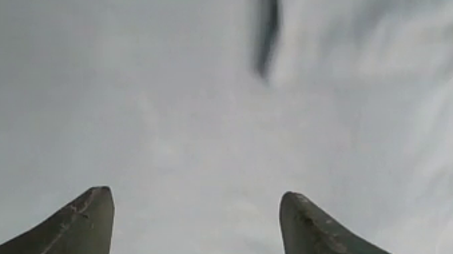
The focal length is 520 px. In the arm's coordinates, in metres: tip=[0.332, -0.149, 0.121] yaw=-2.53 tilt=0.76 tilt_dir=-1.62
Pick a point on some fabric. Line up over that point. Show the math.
Fabric: pixel (27, 2)
Going straight down, the gripper lands at: (86, 125)
Error right in the image: about -0.023 m
Error up in the image: about 0.053 m
Image right, in the arm's axes = (cos(yaw), sin(yaw)) = (cos(-2.53), sin(-2.53)) = (-0.819, -0.574)
Image up, in the arm's axes = (-sin(yaw), cos(yaw)) = (0.574, -0.819)
Move = error right * image right + error up * image up = -0.023 * (-0.819, -0.574) + 0.053 * (0.574, -0.819) = (0.049, -0.030) m
Target = tip + move = (0.332, -0.149) + (0.049, -0.030) = (0.381, -0.179) m
Length of the move = sqrt(0.049^2 + (-0.030)^2) = 0.057 m
Already lined up (within 0.02 m)? 0.057 >= 0.02, so no
